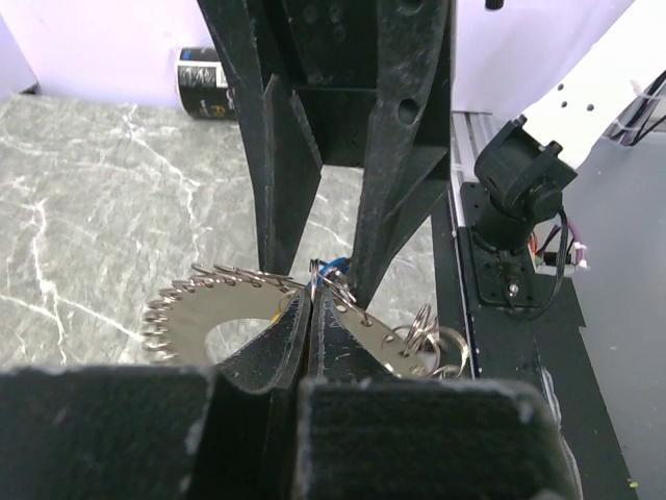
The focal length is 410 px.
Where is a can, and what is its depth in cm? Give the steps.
Location: (204, 93)
Edge pixels: (197, 48), (209, 117)
Size in pixels = √((209 − 197)² + (117 − 48)²) = 70 px
Actual size ≈ 9.9 cm
Distance from the camera = focal length × actual size ÷ size in pixels = 410 × 9.9 ÷ 70 = 58.0 cm
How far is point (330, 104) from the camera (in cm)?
18.0
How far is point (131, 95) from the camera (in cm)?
72.1
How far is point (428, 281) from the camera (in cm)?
46.9
